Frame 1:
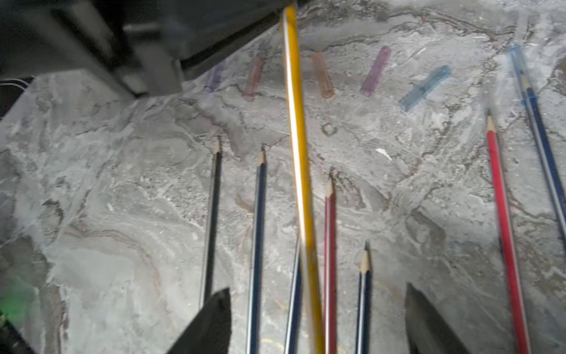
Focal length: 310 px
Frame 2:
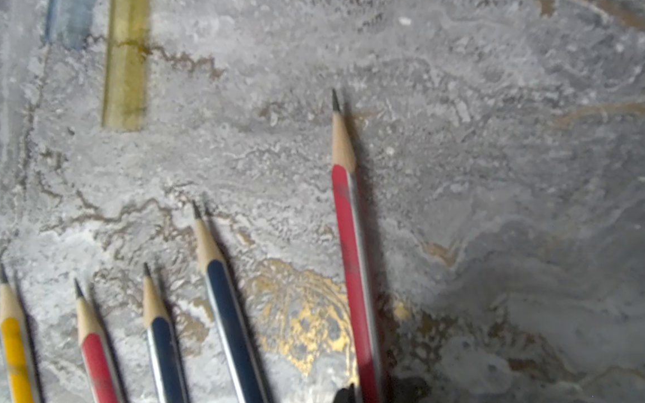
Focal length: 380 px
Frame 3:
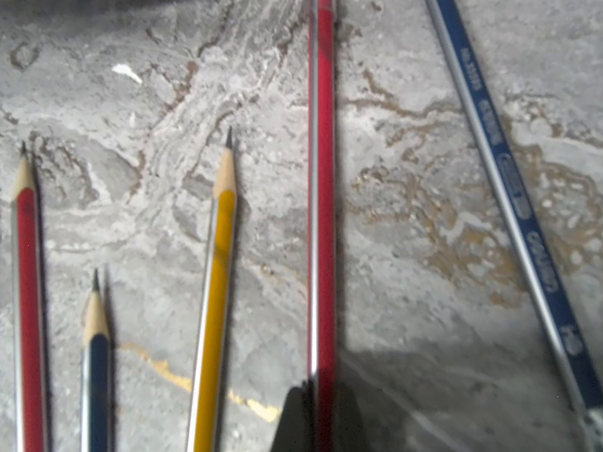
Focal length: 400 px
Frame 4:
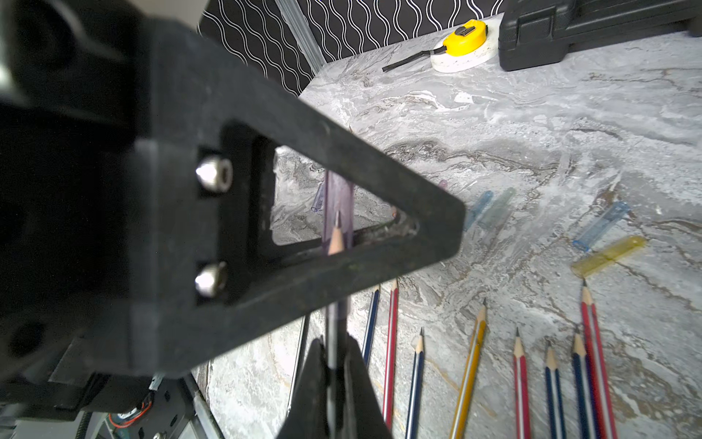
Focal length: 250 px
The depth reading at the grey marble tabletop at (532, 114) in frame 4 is 12in.
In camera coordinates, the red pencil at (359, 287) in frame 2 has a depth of 4in.
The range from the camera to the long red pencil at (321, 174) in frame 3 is 4in.
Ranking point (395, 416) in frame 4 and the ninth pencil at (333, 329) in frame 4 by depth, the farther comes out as point (395, 416) in frame 4.
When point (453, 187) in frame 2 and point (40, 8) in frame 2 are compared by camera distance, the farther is point (40, 8) in frame 2.
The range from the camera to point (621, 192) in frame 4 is 8in.
